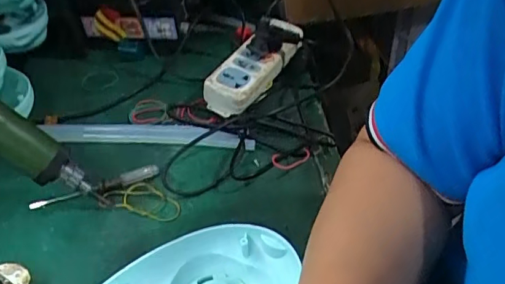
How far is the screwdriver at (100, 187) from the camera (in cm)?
50.3
